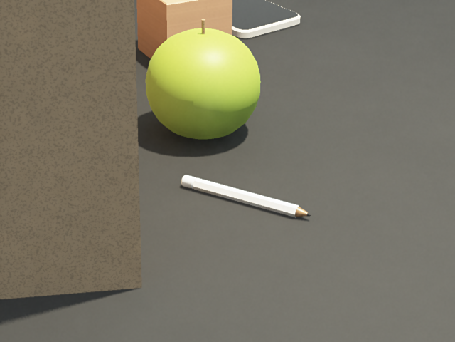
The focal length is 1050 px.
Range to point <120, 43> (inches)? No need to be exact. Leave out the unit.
20
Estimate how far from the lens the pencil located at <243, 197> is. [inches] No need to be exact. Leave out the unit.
26
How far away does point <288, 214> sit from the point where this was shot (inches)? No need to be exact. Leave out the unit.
25
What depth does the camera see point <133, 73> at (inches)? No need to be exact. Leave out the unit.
20
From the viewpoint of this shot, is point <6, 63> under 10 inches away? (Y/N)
N
